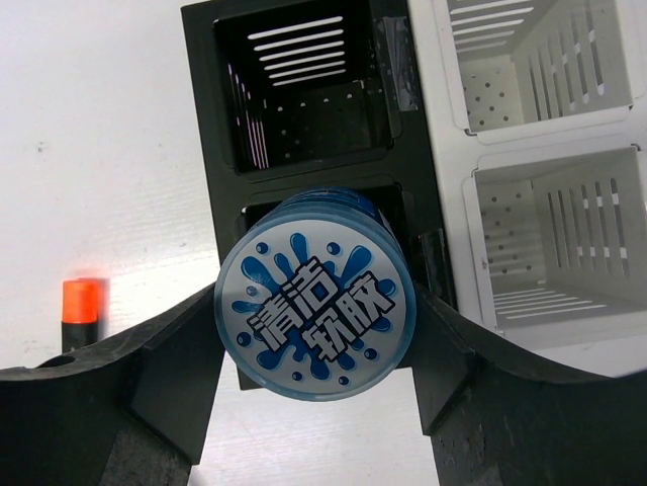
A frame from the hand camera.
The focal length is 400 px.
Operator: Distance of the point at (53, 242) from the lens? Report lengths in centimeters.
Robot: roughly 32.8 cm
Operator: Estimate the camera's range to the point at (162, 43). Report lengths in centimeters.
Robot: roughly 32.3 cm
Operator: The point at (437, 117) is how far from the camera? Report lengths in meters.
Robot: roughly 0.182 m
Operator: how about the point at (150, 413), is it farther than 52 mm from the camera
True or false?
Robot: true
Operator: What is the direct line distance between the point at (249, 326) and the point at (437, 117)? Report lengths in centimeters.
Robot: roughly 12.7 cm
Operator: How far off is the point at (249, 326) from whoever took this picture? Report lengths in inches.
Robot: roughly 4.8 in
